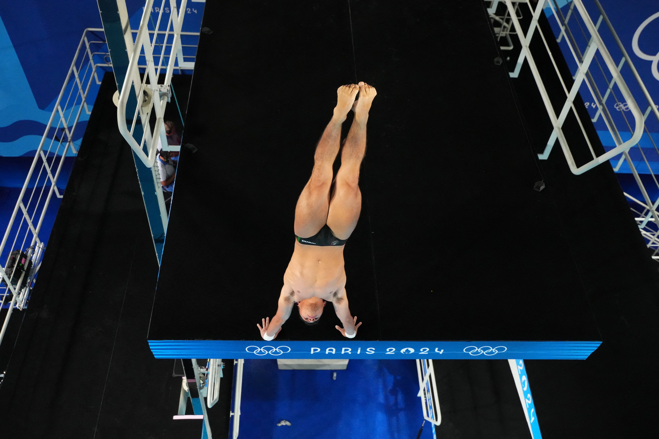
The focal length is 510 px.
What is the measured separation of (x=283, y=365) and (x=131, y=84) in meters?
3.81

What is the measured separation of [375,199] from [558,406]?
5.97 ft

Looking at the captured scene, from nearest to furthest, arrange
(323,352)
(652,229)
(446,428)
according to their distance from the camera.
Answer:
1. (323,352)
2. (446,428)
3. (652,229)

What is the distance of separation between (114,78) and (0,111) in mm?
1824

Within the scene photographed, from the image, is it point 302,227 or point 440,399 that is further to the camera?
point 440,399

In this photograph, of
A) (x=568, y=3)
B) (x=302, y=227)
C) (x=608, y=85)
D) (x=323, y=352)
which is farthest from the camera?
(x=568, y=3)

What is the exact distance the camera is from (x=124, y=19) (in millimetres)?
2857

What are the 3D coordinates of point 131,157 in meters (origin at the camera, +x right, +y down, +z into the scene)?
(-2.01, -0.63, 5.21)

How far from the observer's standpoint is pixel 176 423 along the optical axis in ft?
12.4

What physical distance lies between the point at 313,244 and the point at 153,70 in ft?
5.83

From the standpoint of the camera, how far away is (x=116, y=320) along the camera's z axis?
162 inches

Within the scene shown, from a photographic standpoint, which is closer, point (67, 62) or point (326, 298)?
point (326, 298)

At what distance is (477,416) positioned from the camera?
4.92 meters

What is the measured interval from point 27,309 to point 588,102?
6879 millimetres

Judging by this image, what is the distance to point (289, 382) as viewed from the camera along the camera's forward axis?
571 cm

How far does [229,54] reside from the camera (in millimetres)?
4516

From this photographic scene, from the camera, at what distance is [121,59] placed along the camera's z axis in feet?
9.49

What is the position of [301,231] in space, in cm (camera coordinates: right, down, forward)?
(-14, 6, 251)

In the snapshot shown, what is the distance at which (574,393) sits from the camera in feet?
11.1

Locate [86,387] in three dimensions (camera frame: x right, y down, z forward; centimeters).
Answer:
(-179, 124, 379)

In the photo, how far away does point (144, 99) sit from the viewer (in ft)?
11.2

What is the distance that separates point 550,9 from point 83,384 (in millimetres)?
6278
